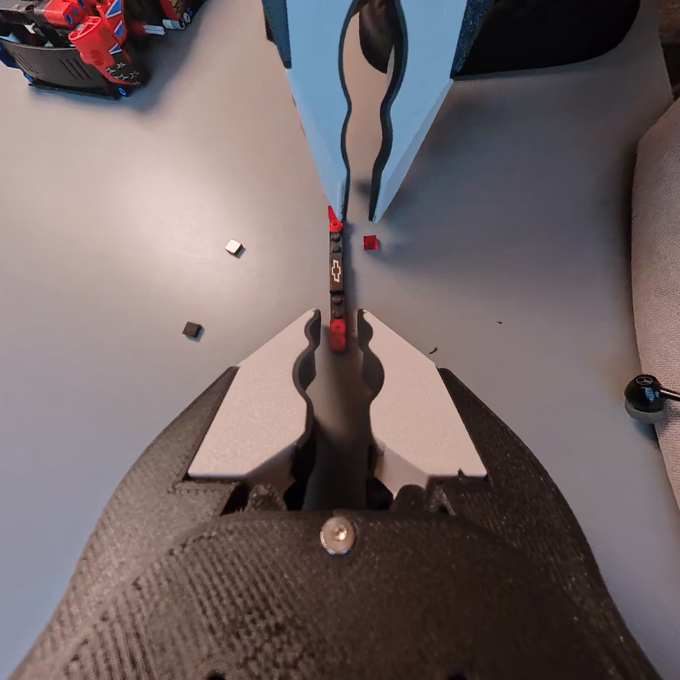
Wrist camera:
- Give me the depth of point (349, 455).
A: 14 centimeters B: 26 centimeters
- A
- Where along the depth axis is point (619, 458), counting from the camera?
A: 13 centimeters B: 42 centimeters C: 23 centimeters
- A
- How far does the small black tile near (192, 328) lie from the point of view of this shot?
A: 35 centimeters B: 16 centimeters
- B
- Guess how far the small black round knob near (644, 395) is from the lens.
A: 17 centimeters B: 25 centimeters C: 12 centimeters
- C
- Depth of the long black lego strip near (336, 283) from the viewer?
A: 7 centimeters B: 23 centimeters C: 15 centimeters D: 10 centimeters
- C
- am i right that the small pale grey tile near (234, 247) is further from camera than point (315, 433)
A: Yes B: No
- A
